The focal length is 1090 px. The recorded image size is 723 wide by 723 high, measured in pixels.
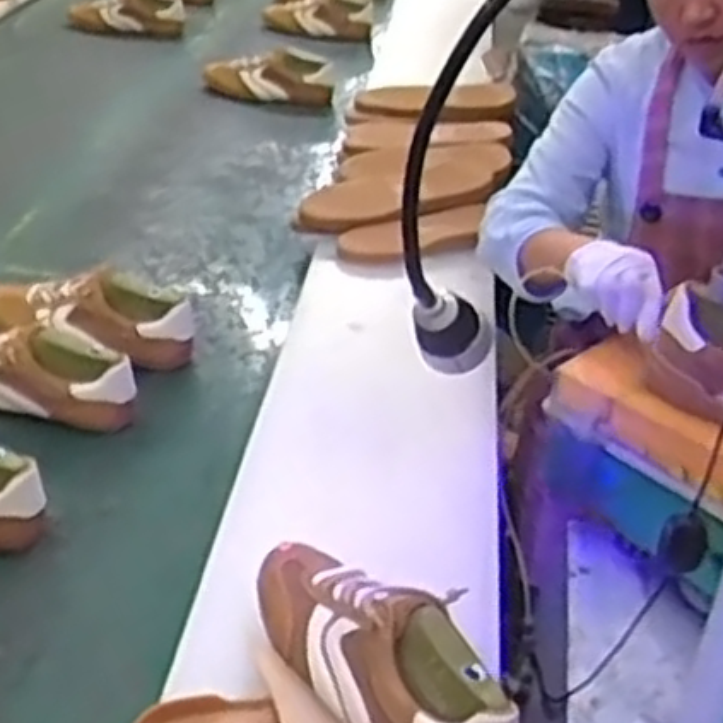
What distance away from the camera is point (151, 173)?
1776 millimetres

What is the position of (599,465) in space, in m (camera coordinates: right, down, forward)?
(0.230, 0.099, 1.079)

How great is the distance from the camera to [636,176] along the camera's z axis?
1.331 meters

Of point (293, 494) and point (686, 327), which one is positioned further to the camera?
point (293, 494)

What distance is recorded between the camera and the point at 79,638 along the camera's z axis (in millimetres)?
935

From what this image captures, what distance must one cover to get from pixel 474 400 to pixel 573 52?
1.096m

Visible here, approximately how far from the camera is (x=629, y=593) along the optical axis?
1.120 metres

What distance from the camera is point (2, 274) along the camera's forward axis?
146.9 centimetres

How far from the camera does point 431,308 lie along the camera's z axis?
27.66 inches

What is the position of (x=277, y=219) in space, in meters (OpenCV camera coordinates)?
(-0.130, -0.222, 1.687)

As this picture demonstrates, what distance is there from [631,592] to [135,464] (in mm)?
524

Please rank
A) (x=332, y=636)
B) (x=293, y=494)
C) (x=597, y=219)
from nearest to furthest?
1. (x=332, y=636)
2. (x=293, y=494)
3. (x=597, y=219)

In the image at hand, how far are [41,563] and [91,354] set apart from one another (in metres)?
0.243

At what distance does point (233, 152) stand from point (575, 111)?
2.474 ft

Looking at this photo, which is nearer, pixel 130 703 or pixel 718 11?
pixel 130 703

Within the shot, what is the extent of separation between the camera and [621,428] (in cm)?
104.4

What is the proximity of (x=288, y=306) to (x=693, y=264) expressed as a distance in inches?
20.23

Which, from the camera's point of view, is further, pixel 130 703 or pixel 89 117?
pixel 89 117

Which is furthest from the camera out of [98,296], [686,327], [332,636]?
[98,296]

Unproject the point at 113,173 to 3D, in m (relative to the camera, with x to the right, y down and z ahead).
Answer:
(-0.400, -0.305, 1.738)

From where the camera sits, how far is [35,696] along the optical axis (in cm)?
87.5

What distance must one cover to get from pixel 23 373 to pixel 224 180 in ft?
2.392

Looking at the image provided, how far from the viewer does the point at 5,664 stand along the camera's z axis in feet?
2.949
